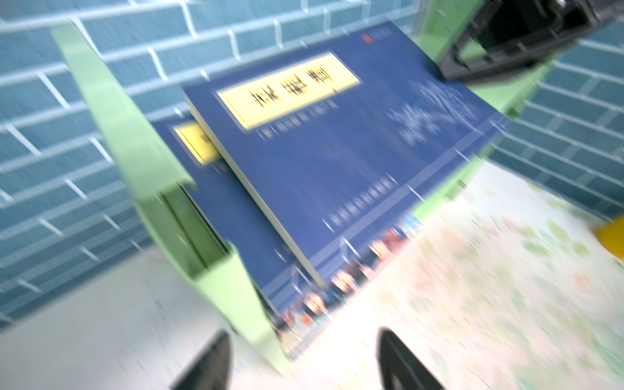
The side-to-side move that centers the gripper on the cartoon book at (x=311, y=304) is 10 millimeters right.
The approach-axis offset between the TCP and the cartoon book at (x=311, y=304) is 110 millimeters.
